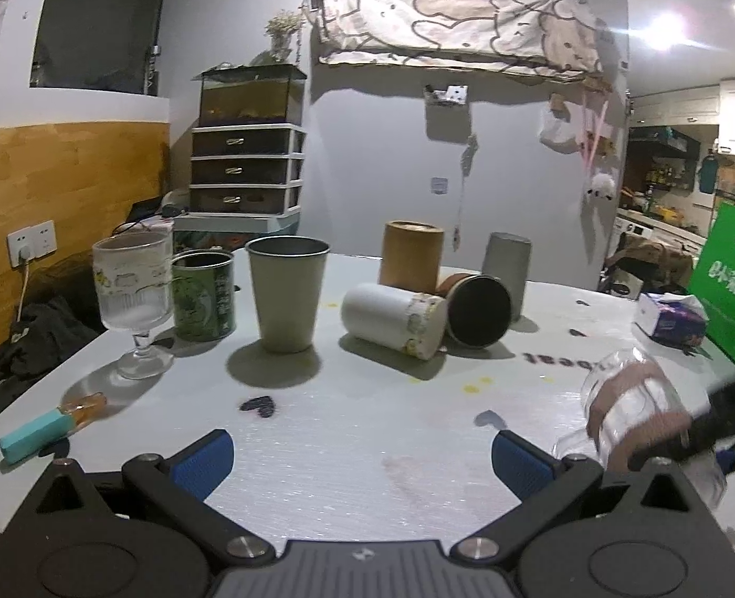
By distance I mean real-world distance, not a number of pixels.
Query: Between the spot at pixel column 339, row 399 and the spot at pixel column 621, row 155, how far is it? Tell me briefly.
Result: Roughly 1.401 m in a straight line.
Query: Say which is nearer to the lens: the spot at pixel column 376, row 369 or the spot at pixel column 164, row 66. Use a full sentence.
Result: The spot at pixel column 376, row 369 is the nearer one.
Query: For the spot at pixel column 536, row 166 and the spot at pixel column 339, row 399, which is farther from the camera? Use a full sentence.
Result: The more distant is the spot at pixel column 536, row 166.
